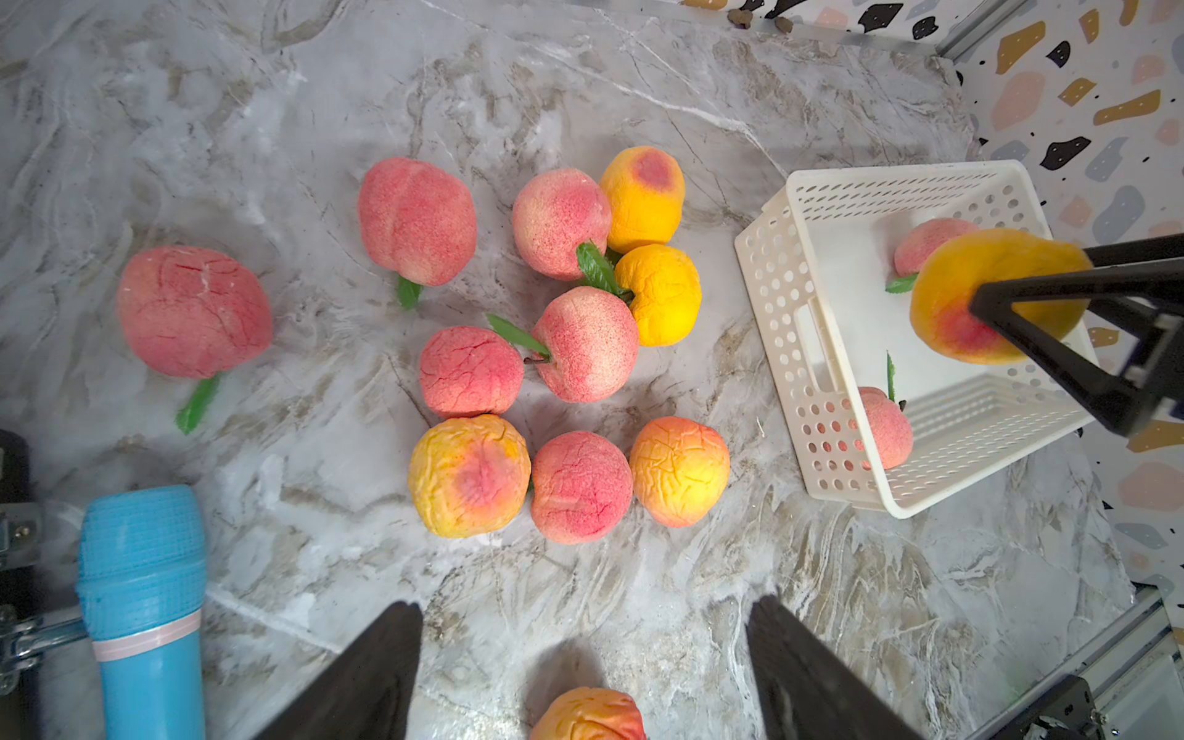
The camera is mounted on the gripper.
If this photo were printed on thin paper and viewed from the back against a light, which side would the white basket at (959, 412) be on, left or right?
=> left
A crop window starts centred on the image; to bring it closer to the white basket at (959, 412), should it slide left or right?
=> right
